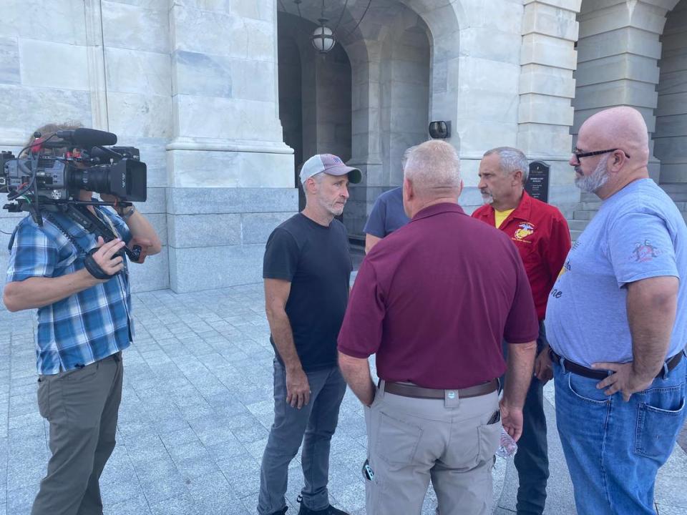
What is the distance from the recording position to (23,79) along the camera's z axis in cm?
683

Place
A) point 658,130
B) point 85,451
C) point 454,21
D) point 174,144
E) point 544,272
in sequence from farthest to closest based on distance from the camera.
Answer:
point 658,130, point 454,21, point 174,144, point 544,272, point 85,451

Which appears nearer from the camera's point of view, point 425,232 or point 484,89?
point 425,232

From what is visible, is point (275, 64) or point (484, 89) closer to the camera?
point (275, 64)

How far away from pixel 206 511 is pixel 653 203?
2658mm

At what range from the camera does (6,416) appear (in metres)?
3.85

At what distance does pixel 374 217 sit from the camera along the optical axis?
14.1 feet

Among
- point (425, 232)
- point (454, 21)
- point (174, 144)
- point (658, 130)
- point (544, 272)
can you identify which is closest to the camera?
point (425, 232)

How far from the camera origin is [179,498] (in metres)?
2.93

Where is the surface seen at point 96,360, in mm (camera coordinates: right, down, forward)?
(-1088, 452, 2244)

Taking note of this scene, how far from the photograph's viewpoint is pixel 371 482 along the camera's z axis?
76.9 inches

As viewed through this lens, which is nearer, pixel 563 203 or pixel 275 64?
pixel 275 64

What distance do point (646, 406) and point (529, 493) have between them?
1108 mm

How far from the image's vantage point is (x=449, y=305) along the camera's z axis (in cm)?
179

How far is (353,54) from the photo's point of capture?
44.3 feet

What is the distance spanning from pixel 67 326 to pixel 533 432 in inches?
95.0

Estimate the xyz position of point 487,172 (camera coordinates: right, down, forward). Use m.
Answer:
(0.87, -0.51, 3.06)

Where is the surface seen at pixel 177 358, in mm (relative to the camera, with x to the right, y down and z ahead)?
(-1655, 1007, 5074)

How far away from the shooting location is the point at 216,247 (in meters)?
7.88

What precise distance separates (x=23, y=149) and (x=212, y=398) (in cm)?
258

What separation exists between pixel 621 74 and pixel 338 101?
7453 millimetres

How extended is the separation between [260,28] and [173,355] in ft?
17.9

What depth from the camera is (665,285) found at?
178cm
